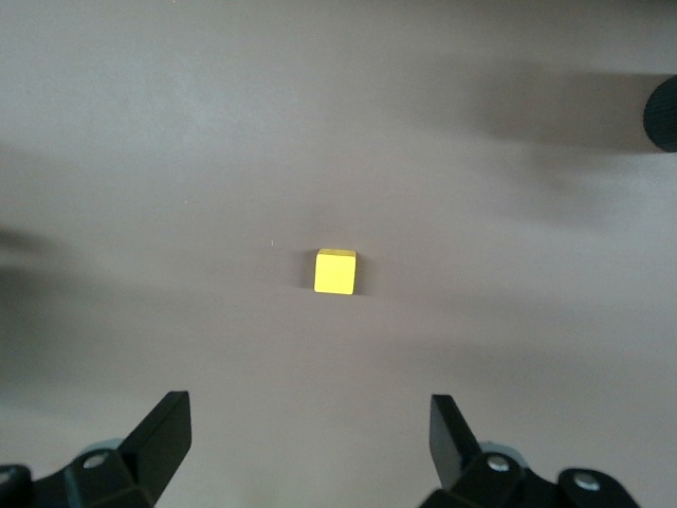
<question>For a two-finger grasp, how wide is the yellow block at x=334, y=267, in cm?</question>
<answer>Somewhere near 4.9 centimeters.</answer>
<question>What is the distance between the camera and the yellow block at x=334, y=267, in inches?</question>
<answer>The depth is 20.3 inches.</answer>
